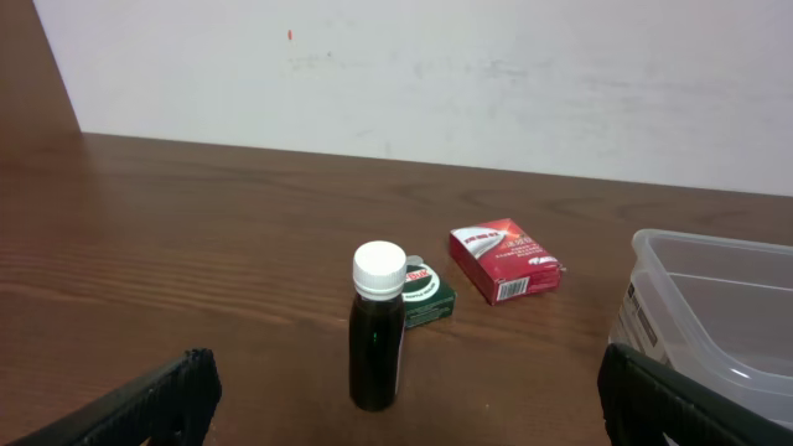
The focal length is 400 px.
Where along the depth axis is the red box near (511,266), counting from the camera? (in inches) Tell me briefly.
Close to 14 inches.
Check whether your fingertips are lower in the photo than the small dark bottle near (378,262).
Yes.
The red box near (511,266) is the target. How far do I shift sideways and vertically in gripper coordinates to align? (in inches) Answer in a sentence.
It's 4 inches to the right and 5 inches down in the gripper's frame.
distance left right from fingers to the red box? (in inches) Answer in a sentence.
That's 4 inches to the right.
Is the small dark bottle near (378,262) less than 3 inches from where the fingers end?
no
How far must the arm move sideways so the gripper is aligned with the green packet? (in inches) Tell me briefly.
Probably 1 inch to the right.
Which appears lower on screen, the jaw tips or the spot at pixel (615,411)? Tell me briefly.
The spot at pixel (615,411) is lower in the picture.
